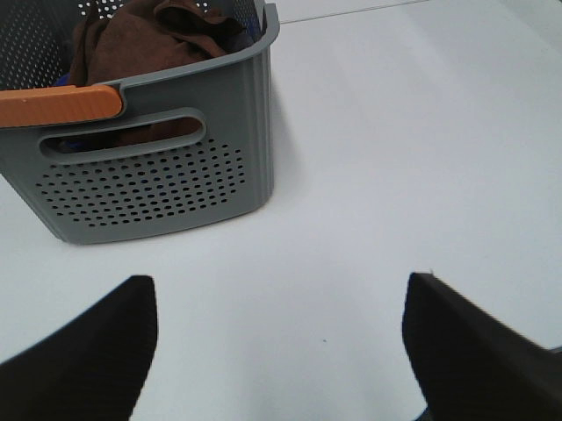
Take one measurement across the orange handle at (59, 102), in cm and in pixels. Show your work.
True span ≈ 2.4 cm
Edge pixels: (58, 87), (61, 123)
Span in the image = √((61 − 58)² + (123 − 87)²) = 36 px
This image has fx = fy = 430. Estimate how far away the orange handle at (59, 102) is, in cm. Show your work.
Distance = focal length × true span ÷ span in the image = 430 × 2.4 ÷ 36 = 28.7 cm
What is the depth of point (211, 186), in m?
0.392
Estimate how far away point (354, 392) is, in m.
0.334
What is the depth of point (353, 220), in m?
0.441
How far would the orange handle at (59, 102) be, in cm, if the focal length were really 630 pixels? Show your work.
Distance = focal length × true span ÷ span in the image = 630 × 2.4 ÷ 36 = 42.0 cm
